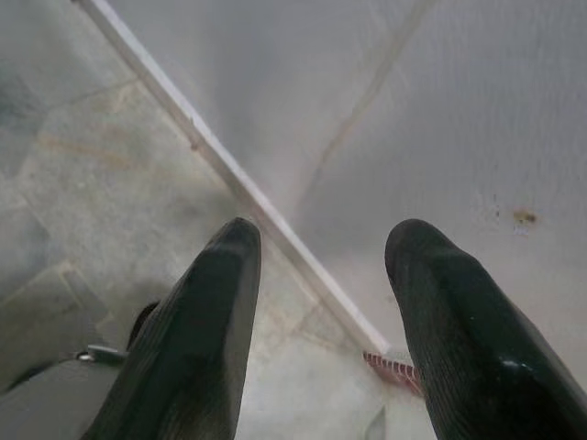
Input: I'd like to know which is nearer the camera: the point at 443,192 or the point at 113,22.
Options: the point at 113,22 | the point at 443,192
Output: the point at 443,192
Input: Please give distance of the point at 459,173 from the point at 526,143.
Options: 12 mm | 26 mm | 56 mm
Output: 56 mm
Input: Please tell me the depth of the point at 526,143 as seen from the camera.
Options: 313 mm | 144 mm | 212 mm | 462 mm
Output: 212 mm
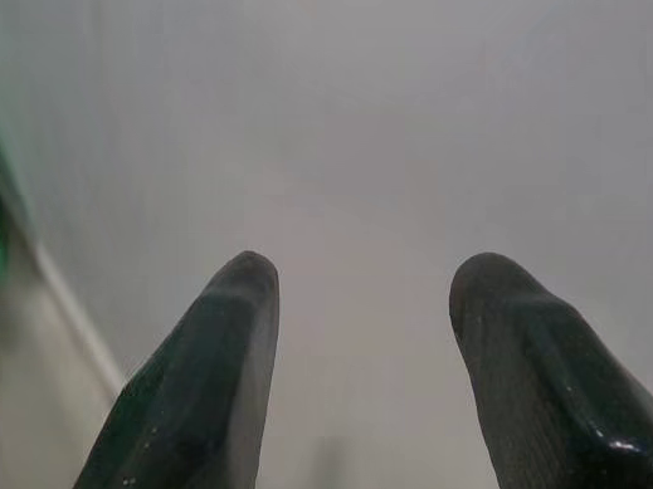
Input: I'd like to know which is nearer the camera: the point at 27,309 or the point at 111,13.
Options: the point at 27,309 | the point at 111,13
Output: the point at 111,13
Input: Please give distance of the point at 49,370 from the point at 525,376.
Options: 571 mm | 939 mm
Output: 939 mm
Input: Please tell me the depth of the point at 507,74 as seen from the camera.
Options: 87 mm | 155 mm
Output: 155 mm
